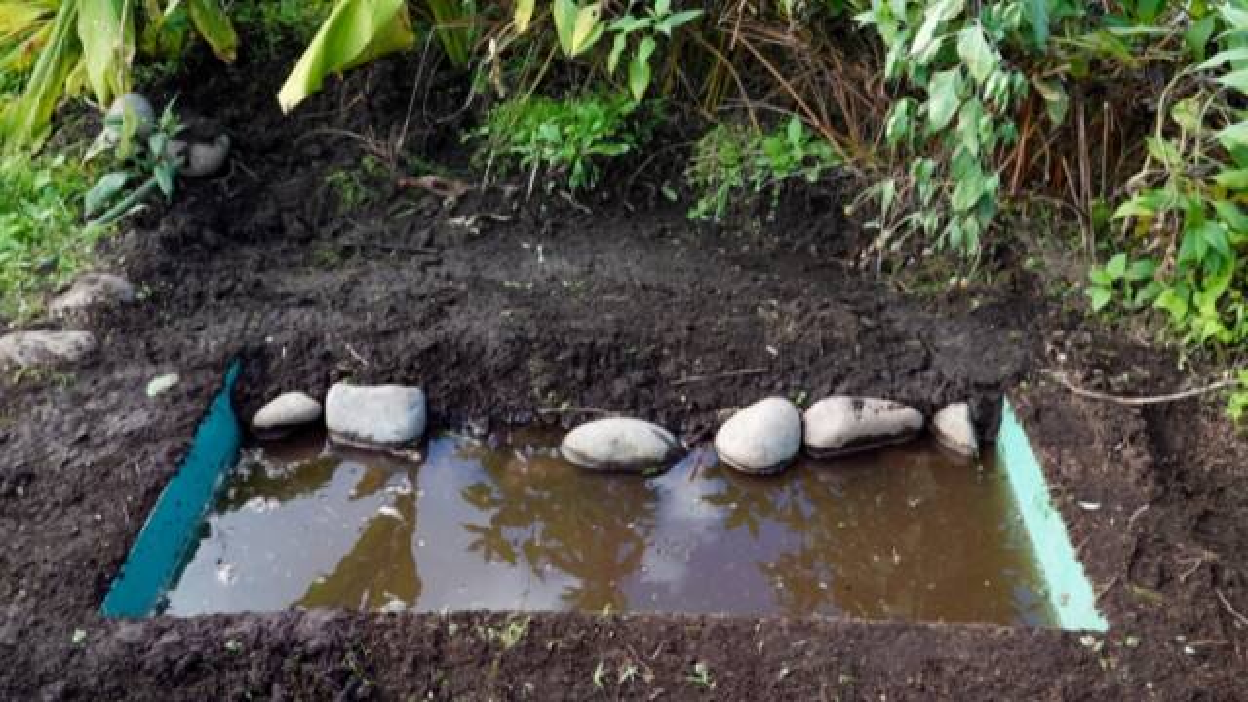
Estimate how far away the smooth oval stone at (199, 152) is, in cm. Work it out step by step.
Edge pixels: (170, 154), (231, 146)
Real size: about 21.5 cm
Size in the image = sqrt((231 - 170)^2 + (154 - 146)^2) = 62 px
Focal length: about 1160 px
Distance = focal length * real size / size in the image = 1160 * 21.5 / 62 = 402.3 cm
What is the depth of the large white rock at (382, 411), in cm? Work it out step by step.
Edge pixels: (324, 413), (427, 417)
Real size: about 28.9 cm
Size in the image = sqrt((427 - 324)^2 + (417 - 413)^2) = 103 px
Distance = focal length * real size / size in the image = 1160 * 28.9 / 103 = 325.5 cm
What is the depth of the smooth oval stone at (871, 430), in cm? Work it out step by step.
Edge pixels: (803, 436), (924, 416)
Real size: about 33.8 cm
Size in the image = sqrt((924 - 803)^2 + (436 - 416)^2) = 123 px
Distance = focal length * real size / size in the image = 1160 * 33.8 / 123 = 318.8 cm
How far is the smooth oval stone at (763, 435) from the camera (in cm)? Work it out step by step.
Edge pixels: (713, 437), (803, 437)
Real size: about 24.2 cm
Size in the image = 803 - 713 = 90 px
Distance = focal length * real size / size in the image = 1160 * 24.2 / 90 = 311.9 cm
